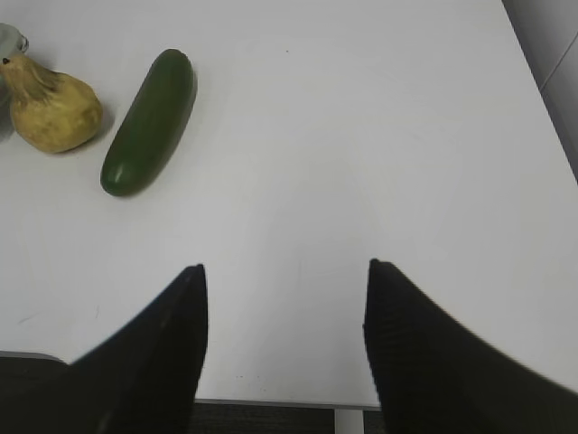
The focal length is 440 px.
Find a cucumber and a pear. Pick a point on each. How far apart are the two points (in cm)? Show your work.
Cucumber: pixel (147, 137), depth ≈ 39.4 cm
Pear: pixel (55, 108), depth ≈ 37.9 cm
Difference in the image plane ≈ 7.6 cm
Depth difference = 39.4 - 37.9 = 1.5 cm
Total distance = √(difference in the image plane² + depth difference²) = √(7.6² + 1.5²) = 7.7 cm
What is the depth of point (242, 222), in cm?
38.9
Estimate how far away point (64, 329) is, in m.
0.331
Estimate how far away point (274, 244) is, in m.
0.378
